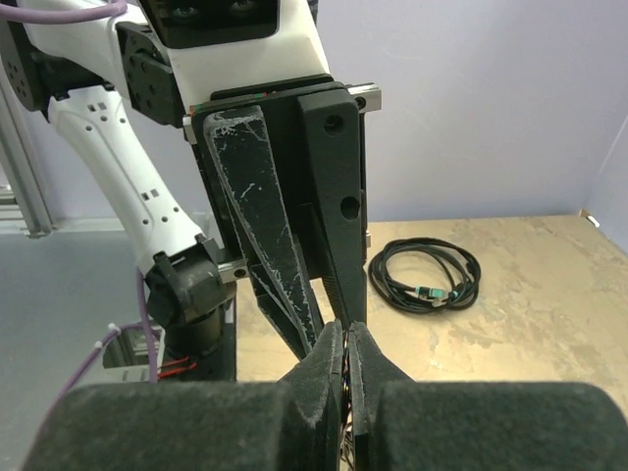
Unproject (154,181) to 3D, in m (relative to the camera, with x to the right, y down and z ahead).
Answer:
(-0.165, -0.056, 0.460)

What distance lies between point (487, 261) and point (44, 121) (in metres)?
0.713

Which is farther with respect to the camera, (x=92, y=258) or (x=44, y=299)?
(x=92, y=258)

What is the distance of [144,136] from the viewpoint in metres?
0.673

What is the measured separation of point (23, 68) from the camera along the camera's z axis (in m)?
0.419

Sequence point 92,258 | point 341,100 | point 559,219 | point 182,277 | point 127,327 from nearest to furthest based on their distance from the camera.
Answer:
1. point 341,100
2. point 182,277
3. point 127,327
4. point 92,258
5. point 559,219

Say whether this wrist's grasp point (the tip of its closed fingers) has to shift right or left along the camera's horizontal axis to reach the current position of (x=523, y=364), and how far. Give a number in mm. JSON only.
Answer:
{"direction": "right", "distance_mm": 264}

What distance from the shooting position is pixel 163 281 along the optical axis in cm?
43.5

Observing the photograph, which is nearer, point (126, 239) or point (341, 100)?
point (341, 100)

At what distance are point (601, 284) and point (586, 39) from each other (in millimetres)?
408

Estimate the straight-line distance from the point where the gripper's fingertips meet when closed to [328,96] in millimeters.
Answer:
81

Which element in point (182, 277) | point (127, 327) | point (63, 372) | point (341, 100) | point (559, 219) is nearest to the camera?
point (341, 100)

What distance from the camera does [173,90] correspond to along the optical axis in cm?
26.2

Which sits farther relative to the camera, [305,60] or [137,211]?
[137,211]

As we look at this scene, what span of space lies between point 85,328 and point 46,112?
0.861 ft

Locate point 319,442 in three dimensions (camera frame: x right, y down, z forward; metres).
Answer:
(0.001, 0.023, 0.047)

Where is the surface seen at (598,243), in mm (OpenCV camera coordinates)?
(546, 16, 770)

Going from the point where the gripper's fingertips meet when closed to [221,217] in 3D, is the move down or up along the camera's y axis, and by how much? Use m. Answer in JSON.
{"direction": "up", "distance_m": 0.036}

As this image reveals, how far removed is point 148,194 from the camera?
17.72 inches

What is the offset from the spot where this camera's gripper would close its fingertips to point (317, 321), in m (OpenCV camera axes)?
(-0.010, 0.005, 0.018)

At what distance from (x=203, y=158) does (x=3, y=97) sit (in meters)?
0.585

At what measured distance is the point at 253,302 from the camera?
609 millimetres

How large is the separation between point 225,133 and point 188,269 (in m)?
0.315

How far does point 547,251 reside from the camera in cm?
74.2

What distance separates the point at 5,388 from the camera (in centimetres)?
48.6

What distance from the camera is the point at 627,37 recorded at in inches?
26.55

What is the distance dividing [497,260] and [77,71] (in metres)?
0.648
